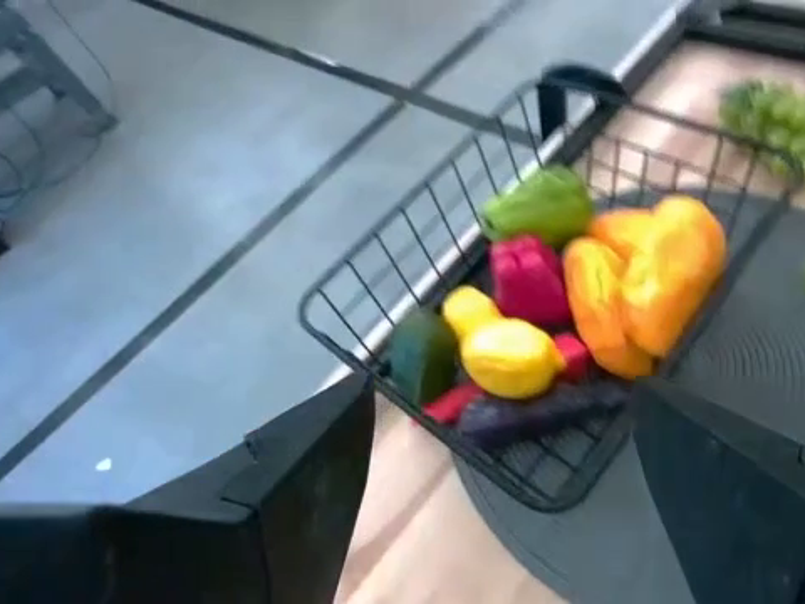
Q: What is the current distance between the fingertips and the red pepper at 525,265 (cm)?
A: approx. 30.9 cm
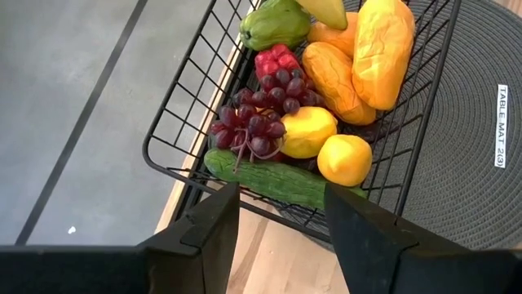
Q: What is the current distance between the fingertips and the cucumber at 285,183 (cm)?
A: approx. 15.9 cm
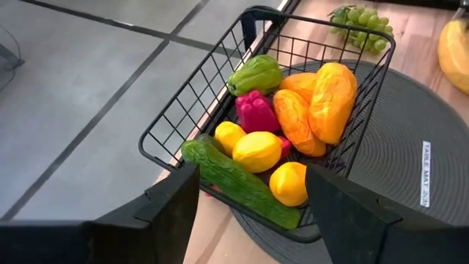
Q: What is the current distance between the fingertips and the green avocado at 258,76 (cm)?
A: approx. 28.4 cm
